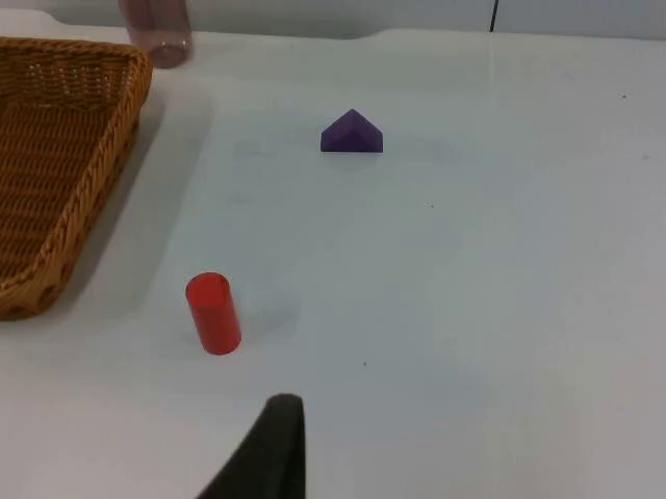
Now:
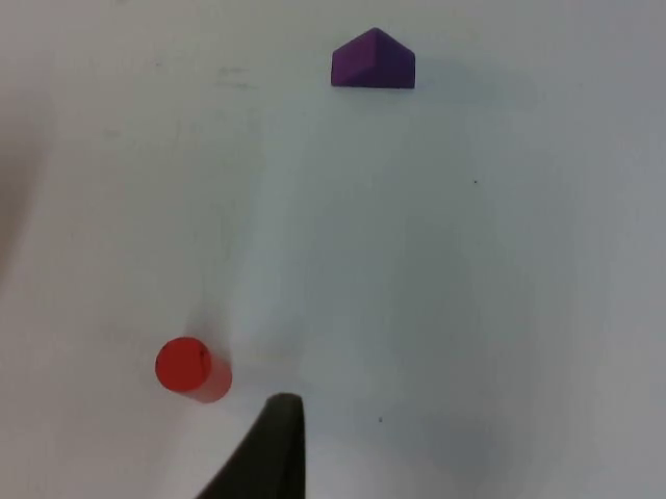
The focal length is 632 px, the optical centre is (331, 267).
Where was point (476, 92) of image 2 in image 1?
[429, 154]
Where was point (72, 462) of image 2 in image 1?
[102, 399]
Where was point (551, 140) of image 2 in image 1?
[489, 181]
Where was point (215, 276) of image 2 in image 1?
[229, 268]
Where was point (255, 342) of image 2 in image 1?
[261, 311]
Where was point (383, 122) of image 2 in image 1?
[360, 172]
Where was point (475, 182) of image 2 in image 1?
[433, 207]
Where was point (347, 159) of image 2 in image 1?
[333, 195]
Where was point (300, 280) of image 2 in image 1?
[298, 269]
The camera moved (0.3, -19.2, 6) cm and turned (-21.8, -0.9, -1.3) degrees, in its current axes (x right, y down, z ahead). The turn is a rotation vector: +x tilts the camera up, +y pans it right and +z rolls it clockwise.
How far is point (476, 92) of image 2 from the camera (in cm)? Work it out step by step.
Same point in image 1: (429, 154)
Lens distortion: small
Without the rotation = (429, 154) rotated by (21.8, 0.9, 1.3) degrees = (462, -125)
Shift in y = -125 - 92 = -217 px
Pixels from centre = -125 - 267 = -392 px
Depth = (focal length * move down - pixels from centre * move ahead) / shift = (632 * (-19.2) - (-392) * 6) / (-217) = (-12134.4 - (-2352)) / (-217) = -9782.4 / (-217) = 45.1 cm
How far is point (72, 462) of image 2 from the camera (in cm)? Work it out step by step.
Same point in image 1: (102, 399)
Lens distortion: small
Without the rotation = (102, 399) rotated by (21.8, 0.9, 1.3) degrees = (114, 150)
Shift in y = 150 - 462 = -312 px
Pixels from centre = 150 - 267 = -117 px
Depth = (focal length * move down - pixels from centre * move ahead) / shift = (632 * (-19.2) - (-117) * 6) / (-312) = (-12134.4 - (-702)) / (-312) = -11432.4 / (-312) = 36.6 cm
